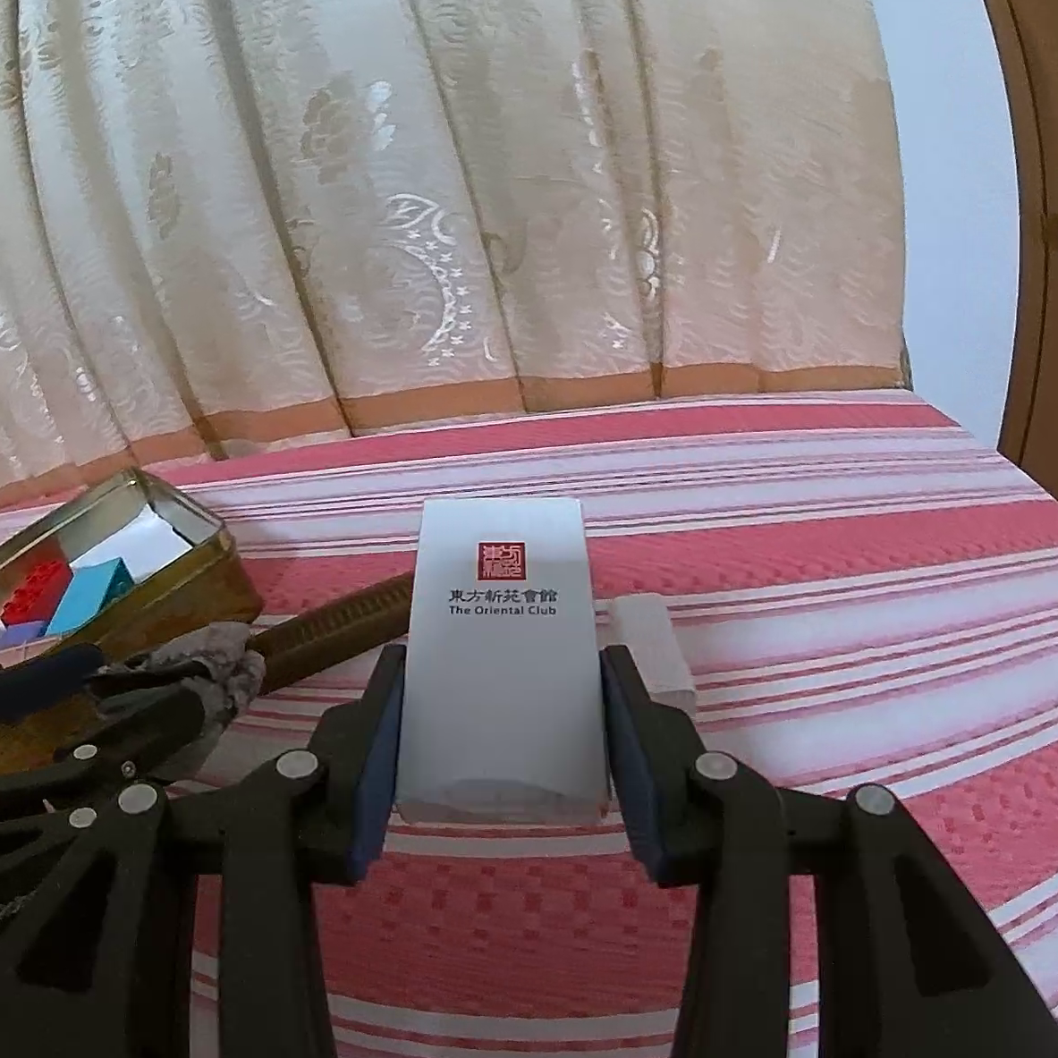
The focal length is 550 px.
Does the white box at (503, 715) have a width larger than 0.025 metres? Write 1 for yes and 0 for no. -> 1
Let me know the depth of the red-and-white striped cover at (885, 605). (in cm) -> ~20.4 centimetres.
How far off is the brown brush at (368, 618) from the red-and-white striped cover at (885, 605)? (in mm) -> ~234 millimetres.
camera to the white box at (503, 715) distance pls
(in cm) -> ~10.2 centimetres.
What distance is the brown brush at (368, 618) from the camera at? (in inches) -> ~9.1 inches.
